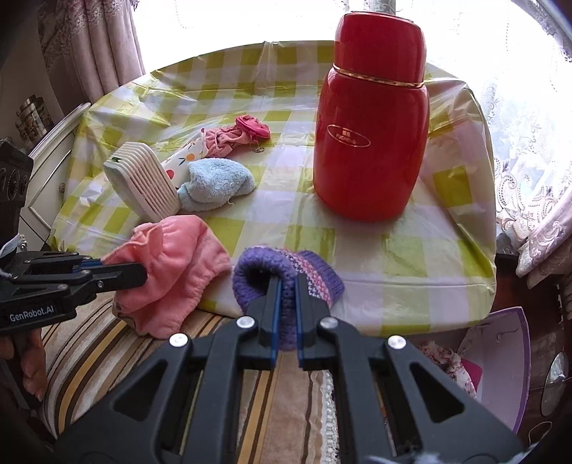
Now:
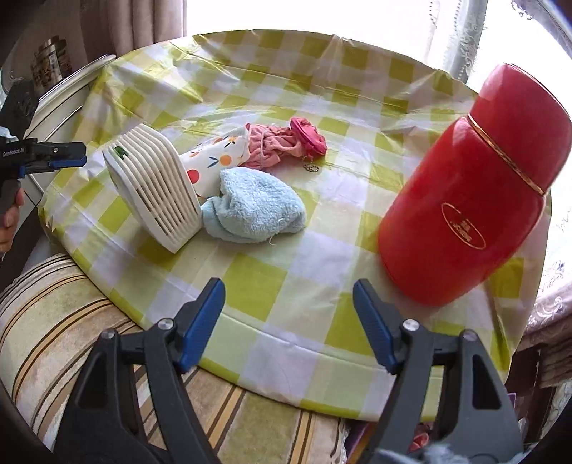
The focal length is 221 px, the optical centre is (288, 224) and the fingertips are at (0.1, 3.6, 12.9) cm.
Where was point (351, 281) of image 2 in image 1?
[296, 216]
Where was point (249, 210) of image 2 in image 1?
[207, 180]
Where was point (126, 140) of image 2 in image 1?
[118, 152]
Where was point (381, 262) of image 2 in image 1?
[319, 198]
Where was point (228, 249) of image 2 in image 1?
[201, 216]
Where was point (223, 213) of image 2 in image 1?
[190, 187]
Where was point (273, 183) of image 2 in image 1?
[225, 162]
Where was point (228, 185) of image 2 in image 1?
[192, 169]
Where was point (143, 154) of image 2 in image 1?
[131, 156]
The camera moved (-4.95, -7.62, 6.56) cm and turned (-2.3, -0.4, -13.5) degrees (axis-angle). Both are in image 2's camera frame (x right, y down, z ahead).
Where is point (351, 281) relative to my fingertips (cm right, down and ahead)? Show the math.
Match in image 1: (296, 216)
Lens distortion: small
Without the rotation = (296, 216) rotated by (2.3, 0.4, 13.5) degrees = (300, 209)
Shift in y = 209 - 281 = -72 px
Pixels from centre = 209 - 224 = -15 px
Depth = (focal length * move down - pixels from centre * move ahead) / shift = (221 * (-7.62) - (-15) * 6.56) / (-72) = (-1684.02 - (-98.4)) / (-72) = -1585.62 / (-72) = 22.0 cm
Right of the camera ~ 6.7 cm
Down from the camera ~ 6.0 cm
From the fingertips = (right, down, depth) - fingertips = (6.7, 6.0, 22.0) - (0.1, 3.6, 12.9) = (6.6, 2.4, 9.1) cm
If I closed now, would that point be between the fingertips? no
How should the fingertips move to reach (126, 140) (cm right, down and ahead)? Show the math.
Match in image 1: (118, 152)
Lens distortion: too large to triangulate
Estimated depth ~ 14.7 cm
Right of the camera ~ -14.3 cm
Down from the camera ~ -7.4 cm
From the fingertips = (right, down, depth) - fingertips = (-14.3, -7.4, 14.7) - (0.1, 3.6, 12.9) = (-14.4, -11.0, 1.8) cm
If I closed now, would that point be between the fingertips? no
